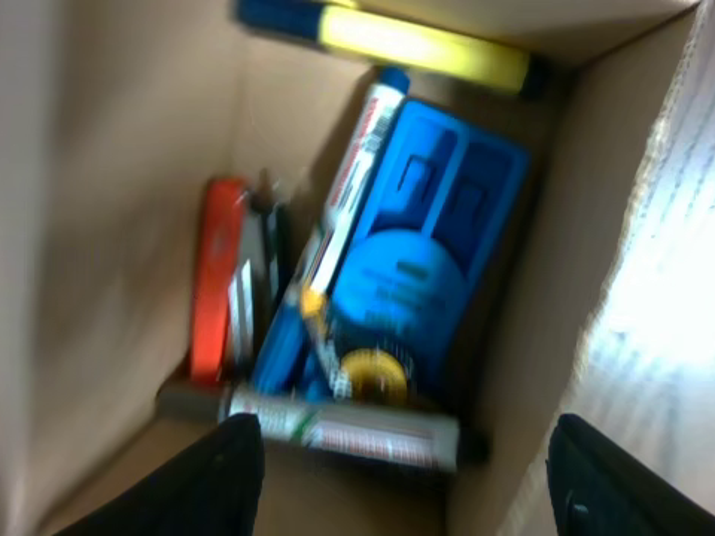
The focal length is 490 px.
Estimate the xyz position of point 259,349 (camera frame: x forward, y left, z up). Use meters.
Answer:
(0.217, 0.042, -0.036)

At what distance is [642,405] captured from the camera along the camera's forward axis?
216mm

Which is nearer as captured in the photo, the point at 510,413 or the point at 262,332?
the point at 510,413

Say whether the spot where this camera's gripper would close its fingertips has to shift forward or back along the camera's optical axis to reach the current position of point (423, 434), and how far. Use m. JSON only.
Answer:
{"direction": "forward", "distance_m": 0.077}

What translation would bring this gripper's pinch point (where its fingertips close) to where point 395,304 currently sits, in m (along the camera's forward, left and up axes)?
(0.096, -0.008, 0.019)

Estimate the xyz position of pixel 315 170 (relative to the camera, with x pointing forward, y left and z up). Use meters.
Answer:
(0.210, 0.018, 0.042)

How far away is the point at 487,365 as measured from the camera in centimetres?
20.1

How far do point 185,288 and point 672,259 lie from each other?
0.209 metres

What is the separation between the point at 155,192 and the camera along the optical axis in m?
0.169

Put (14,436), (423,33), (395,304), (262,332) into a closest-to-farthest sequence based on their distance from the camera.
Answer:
(14,436), (423,33), (395,304), (262,332)

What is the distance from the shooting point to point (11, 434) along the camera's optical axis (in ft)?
0.474

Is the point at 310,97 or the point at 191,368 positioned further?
the point at 191,368

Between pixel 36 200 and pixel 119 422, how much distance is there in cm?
9.7

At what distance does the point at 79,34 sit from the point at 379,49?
0.310 ft

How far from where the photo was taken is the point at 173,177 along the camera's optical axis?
0.178m

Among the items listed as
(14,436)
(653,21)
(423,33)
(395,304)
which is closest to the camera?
(653,21)

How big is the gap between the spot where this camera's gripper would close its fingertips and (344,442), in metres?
0.093

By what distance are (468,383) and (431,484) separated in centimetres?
4.7

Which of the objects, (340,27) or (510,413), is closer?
(510,413)

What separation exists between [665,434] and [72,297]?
0.821ft

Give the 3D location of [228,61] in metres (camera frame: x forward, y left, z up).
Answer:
(0.191, 0.049, 0.079)

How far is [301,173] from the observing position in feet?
0.691

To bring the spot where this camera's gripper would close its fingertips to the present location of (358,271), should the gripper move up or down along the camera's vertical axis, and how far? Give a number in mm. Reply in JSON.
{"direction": "up", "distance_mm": 32}

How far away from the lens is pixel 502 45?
16.7 cm

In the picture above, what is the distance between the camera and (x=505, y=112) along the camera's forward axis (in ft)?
0.631

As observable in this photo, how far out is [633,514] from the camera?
0.188ft

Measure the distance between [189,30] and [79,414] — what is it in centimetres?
13.0
